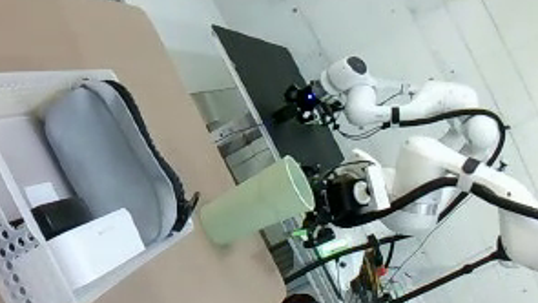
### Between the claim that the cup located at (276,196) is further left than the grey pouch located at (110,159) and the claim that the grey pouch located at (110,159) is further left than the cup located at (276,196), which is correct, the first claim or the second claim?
The second claim

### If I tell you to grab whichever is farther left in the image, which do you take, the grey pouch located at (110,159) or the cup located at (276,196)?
The grey pouch

